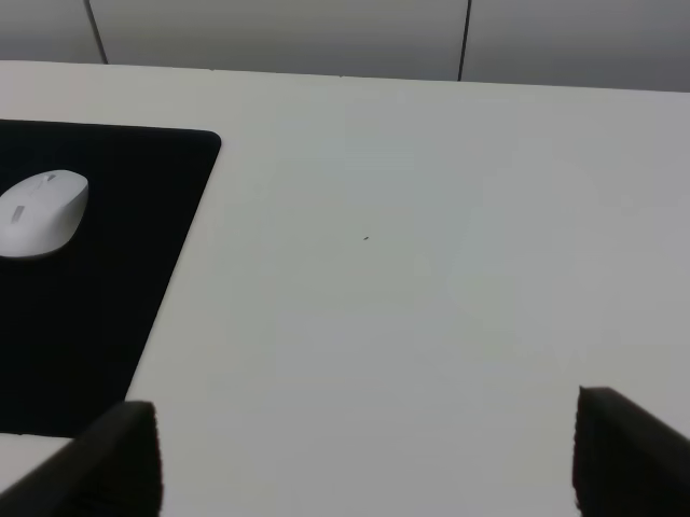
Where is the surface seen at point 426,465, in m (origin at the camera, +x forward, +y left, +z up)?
(0.390, -0.047, -0.122)

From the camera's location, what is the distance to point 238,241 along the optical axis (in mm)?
509

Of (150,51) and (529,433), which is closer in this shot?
(529,433)

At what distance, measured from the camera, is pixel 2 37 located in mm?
759

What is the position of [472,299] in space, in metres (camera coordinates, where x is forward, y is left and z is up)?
(0.475, -0.091, -0.029)

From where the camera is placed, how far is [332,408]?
414 mm

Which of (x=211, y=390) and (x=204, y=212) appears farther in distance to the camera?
(x=204, y=212)

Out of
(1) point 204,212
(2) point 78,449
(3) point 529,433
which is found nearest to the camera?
(2) point 78,449

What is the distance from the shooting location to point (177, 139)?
594 mm

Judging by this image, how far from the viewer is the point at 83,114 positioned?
0.622 m

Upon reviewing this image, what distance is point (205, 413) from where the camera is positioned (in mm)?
410

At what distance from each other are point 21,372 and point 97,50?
464mm

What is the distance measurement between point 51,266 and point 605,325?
402 mm

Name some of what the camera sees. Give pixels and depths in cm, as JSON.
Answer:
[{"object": "mouse", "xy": [41, 212], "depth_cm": 49.5}]

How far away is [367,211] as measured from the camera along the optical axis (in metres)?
0.535

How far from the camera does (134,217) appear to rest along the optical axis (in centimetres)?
52.6

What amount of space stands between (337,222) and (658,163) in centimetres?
29.3

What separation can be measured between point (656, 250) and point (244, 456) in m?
0.346
